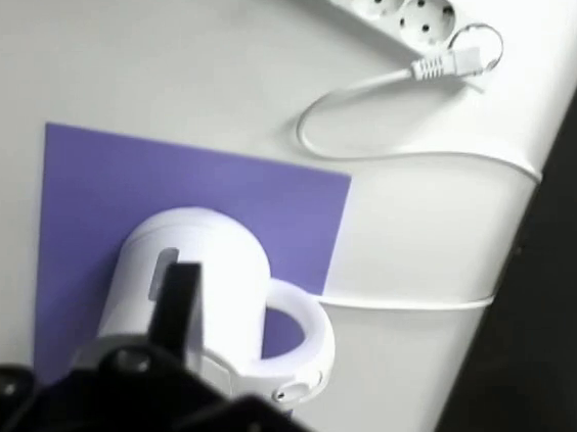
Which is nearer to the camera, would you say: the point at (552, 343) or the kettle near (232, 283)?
kettle near (232, 283)
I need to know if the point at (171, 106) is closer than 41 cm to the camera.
No.
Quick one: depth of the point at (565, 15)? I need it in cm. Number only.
57.3
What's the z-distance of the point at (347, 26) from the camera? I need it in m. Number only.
0.573
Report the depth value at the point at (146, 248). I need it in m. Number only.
0.603
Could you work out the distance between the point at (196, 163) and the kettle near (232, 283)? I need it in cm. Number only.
11.4
